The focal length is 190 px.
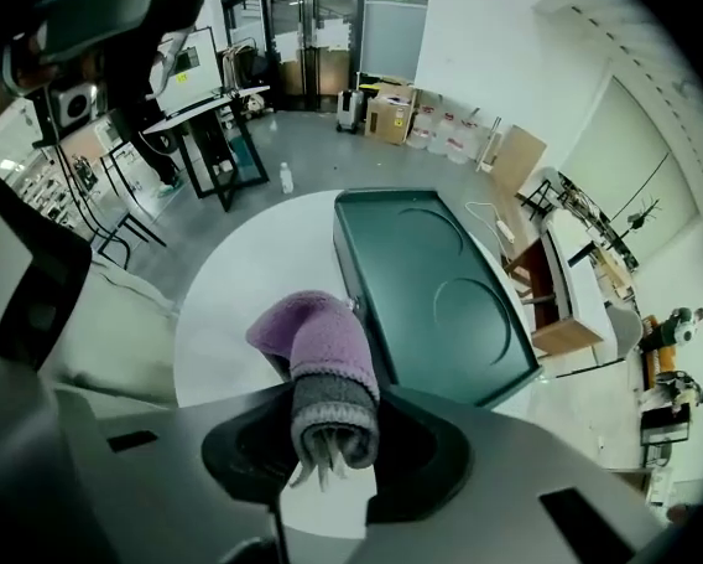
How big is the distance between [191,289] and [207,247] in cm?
115.4

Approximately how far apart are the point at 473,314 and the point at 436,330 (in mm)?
44

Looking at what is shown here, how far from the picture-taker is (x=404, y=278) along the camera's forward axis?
0.162 metres

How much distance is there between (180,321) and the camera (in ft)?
0.602

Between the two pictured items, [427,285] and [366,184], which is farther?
[366,184]

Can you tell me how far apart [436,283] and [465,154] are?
270.0 centimetres

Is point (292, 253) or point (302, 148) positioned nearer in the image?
point (292, 253)

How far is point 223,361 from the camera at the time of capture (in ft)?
0.562

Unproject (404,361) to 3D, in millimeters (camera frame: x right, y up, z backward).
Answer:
(38, -56, -125)

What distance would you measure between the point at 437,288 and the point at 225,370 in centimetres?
23.2

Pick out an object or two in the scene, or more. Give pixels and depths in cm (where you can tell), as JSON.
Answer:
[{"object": "box", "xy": [436, 293], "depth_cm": 15.8}, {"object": "cloth", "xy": [316, 350]}]

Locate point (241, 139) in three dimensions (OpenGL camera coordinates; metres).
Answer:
(-1.013, 1.382, -1.384)

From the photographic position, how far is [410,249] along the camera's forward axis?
18.1 cm

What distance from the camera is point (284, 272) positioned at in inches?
9.45

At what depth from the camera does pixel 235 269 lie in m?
0.234

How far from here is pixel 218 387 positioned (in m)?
0.155

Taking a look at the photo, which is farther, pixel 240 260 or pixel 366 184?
pixel 366 184

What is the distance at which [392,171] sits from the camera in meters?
1.665
